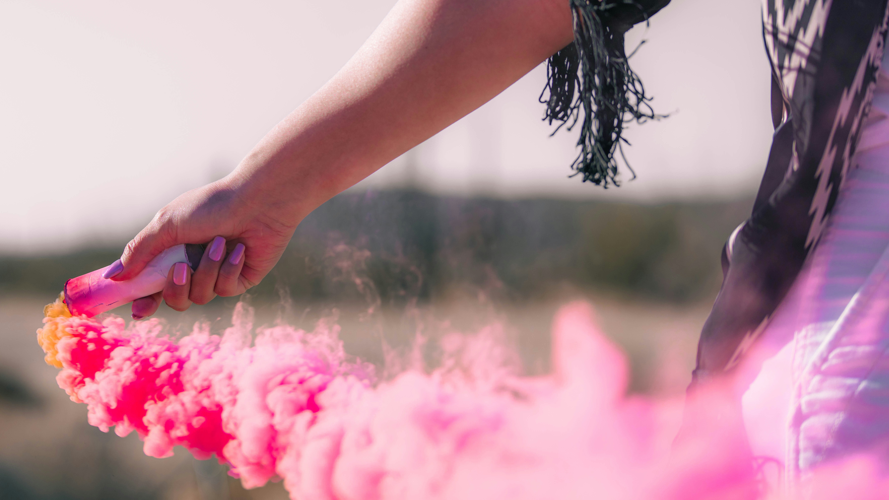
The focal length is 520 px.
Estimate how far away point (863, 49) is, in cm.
27.3
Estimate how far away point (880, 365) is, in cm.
26.6
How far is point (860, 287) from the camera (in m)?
0.272
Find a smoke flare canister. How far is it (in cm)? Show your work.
Pixel: (131, 289)
Edges: (67, 304), (202, 252)
Size in the image = sqrt((202 - 67)^2 + (304 - 252)^2) = 145 px
Physical size ≈ 12.5 cm
Distance = focal length * physical size / size in the image = 520 * 12.5 / 145 = 44.8 cm
